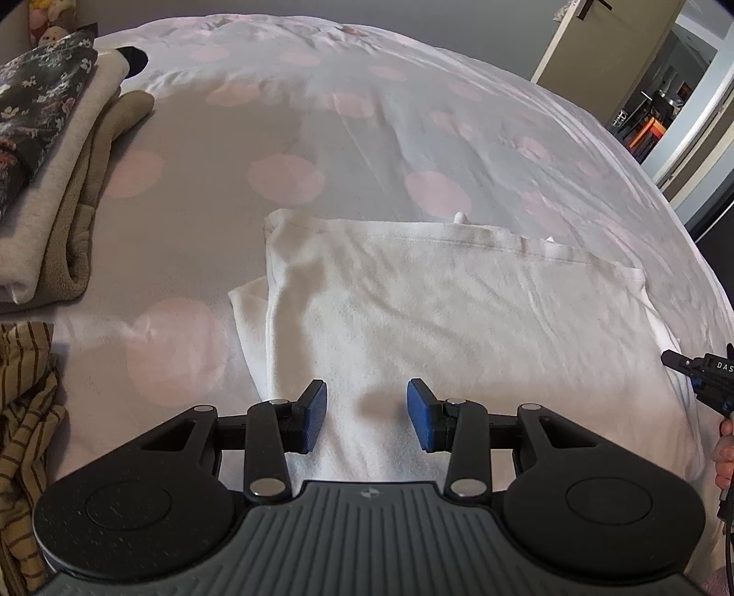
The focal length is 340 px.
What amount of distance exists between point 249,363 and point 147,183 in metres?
0.197

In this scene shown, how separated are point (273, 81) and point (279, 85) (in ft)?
0.048

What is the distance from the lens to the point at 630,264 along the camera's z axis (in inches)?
14.98

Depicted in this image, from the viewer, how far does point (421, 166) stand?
13.73 inches

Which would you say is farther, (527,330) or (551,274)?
(551,274)

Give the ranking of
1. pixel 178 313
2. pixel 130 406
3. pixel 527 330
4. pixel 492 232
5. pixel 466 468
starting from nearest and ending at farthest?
pixel 466 468 < pixel 130 406 < pixel 178 313 < pixel 527 330 < pixel 492 232

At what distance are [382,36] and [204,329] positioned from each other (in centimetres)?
84.4

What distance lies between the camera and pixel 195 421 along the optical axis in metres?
0.085

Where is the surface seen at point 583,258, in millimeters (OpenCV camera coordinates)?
(233, -52, 318)

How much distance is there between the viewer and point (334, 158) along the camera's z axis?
1.043ft

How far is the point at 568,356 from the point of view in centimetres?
25.0

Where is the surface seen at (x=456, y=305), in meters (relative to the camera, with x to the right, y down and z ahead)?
(0.065, -0.001, 0.247)

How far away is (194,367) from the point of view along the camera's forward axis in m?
0.186

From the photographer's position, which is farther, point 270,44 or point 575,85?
point 575,85

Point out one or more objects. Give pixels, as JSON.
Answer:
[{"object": "open doorway", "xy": [661, 101]}]

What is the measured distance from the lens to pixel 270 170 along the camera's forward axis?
0.287 meters

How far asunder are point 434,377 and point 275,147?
0.865ft

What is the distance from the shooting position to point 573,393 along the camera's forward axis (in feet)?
0.759
